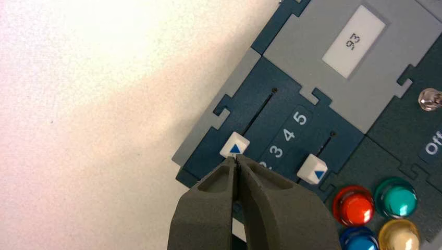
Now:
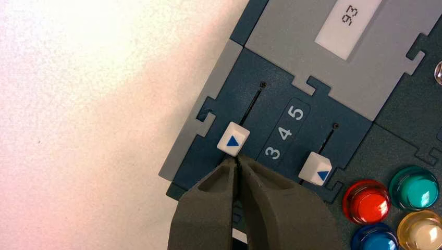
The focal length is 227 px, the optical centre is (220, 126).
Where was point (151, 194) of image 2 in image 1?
[152, 185]
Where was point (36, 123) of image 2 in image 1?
[52, 104]
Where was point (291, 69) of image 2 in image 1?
[299, 80]
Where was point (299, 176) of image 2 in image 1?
[298, 174]
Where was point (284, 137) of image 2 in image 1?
[287, 139]
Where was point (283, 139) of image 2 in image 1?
[286, 140]
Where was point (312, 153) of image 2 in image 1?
[310, 155]
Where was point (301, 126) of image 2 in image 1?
[303, 131]
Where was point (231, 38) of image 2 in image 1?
[251, 47]
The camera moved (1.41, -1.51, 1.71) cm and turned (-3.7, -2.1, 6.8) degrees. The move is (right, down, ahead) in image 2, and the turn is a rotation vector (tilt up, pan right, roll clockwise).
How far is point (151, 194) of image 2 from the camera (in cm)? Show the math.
Match in image 1: (152, 185)
Lens distortion: small
Without the rotation = (152, 185) rotated by (3.7, 2.1, -6.8) degrees = (168, 176)
Disparity in y = 176 - 194 = -18 px
Pixels from centre = 176 - 126 = 50 px
Depth = (focal length * move down - pixels from centre * move ahead) / disparity = (227 * (-1.51) - 50 * 1.71) / (-18) = (-342.77 - 85.5) / (-18) = -428.27 / (-18) = 23.8 cm
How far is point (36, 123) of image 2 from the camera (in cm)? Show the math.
Match in image 1: (52, 104)
Lens distortion: small
Without the rotation = (52, 104) rotated by (3.7, 2.1, -6.8) degrees = (61, 109)
Disparity in x = 61 - 36 = 25 px
Pixels from centre = 61 - 220 = -159 px
Depth = (focal length * move right - pixels from centre * move ahead) / disparity = (227 * 1.41 - (-159) * 1.71) / 25 = (320.07 - (-271.89)) / 25 = 591.96 / 25 = 23.7 cm
